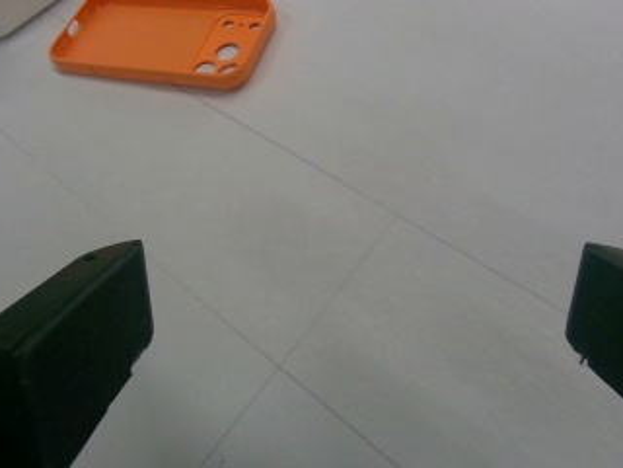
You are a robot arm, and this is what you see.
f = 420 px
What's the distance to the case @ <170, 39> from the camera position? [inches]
about 11.6 in
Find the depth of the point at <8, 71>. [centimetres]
about 30.7 cm
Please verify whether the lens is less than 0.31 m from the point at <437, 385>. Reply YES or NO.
YES
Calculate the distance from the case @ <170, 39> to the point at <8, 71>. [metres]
about 0.123 m
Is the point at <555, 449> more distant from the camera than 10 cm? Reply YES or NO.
YES
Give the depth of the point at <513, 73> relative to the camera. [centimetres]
about 24.0 cm
